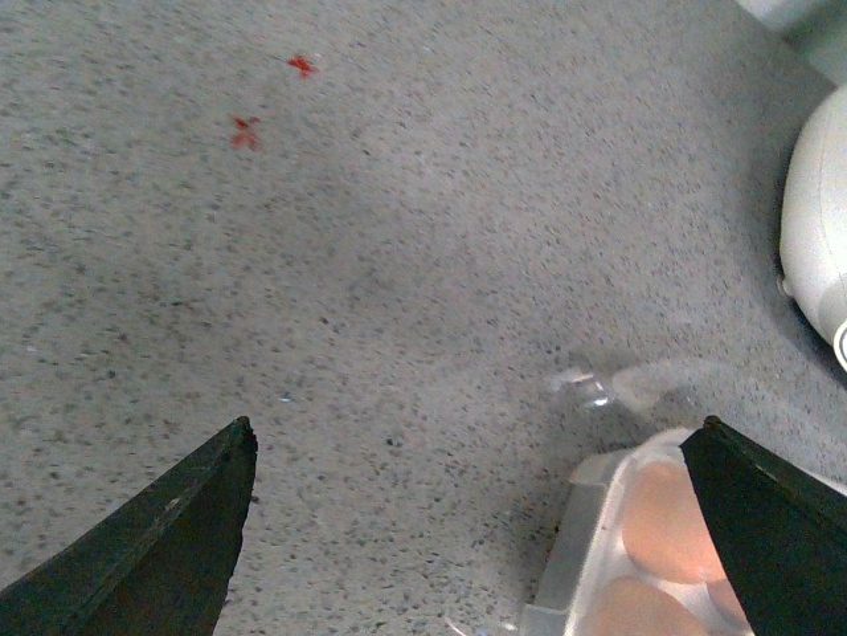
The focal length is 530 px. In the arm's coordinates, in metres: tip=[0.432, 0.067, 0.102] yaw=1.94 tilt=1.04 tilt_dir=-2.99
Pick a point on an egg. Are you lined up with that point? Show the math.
Egg: at (630, 608)
Where the gripper would land, going straight down: (339, 507)
Gap right in the picture ≈ 0.089 m
Gap up in the picture ≈ -0.031 m
Picture right, in the arm's axes = (cos(yaw), sin(yaw)) = (cos(1.94), sin(1.94)) = (-0.361, 0.933)
Picture up, in the arm's axes = (-sin(yaw), cos(yaw)) = (-0.933, -0.361)
Move = gap right × picture right + gap up × picture up = 0.089 × (-0.361, 0.933) + (-0.031) × (-0.933, -0.361) = (-0.003, 0.094) m
New position = tip + move = (0.432, 0.067) + (-0.003, 0.094) = (0.429, 0.161) m
Length of the move = √((-0.003)² + 0.094²) = 0.094 m
Lined up (within 0.02 m)? 0.094 ≥ 0.02, so no
